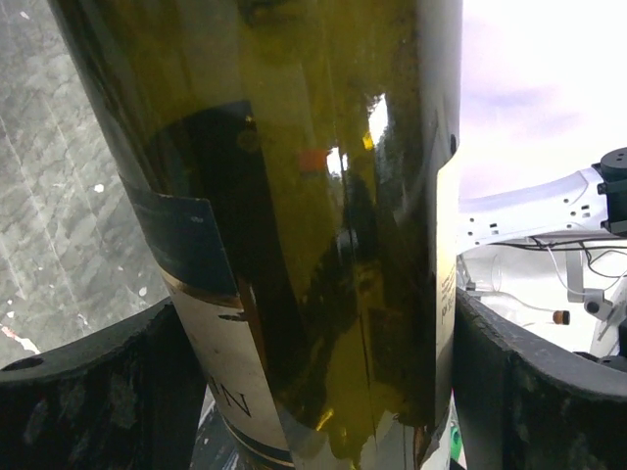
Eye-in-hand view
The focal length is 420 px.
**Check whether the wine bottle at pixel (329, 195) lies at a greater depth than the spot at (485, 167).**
No.

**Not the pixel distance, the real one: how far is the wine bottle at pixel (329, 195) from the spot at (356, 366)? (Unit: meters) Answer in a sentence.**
Between the wine bottle at pixel (329, 195) and the spot at (356, 366), the distance is 0.04m.

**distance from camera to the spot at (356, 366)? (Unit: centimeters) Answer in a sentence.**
The range from the camera to the spot at (356, 366) is 8cm.

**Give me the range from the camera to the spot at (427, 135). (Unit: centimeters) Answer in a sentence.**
The distance from the camera to the spot at (427, 135) is 7cm.

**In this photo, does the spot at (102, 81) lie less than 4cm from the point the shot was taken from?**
No.

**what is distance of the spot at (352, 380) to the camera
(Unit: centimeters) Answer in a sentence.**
Seen from the camera, the spot at (352, 380) lies at a depth of 8cm.

